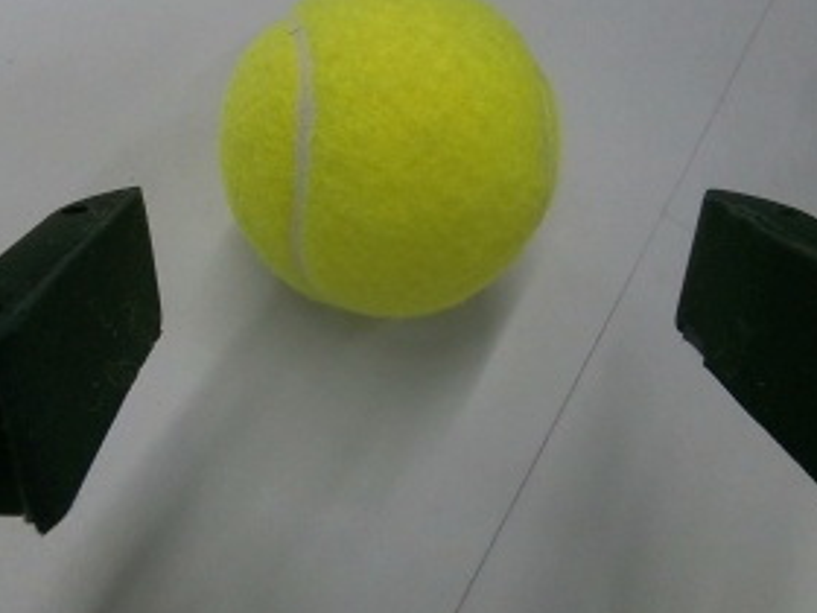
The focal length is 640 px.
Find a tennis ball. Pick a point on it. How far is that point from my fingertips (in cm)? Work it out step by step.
Where the fingertips would meet: at (407, 250), depth: about 10.8 cm
Tennis ball: at (389, 144), depth: about 9.8 cm
Ahead = object depth - fingertip depth = 9.8 - 10.8 = -1.0 cm
Right of the fingertips: about -0.3 cm
Down from the fingertips: about -1.6 cm
Straight-line distance = sqrt(ahead^2 + right^2 + down^2) = sqrt((-1.0)^2 + (-0.3)^2 + (-1.6)^2) = 1.9 cm
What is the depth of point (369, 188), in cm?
10.0
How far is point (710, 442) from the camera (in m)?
0.151
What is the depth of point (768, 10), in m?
0.232
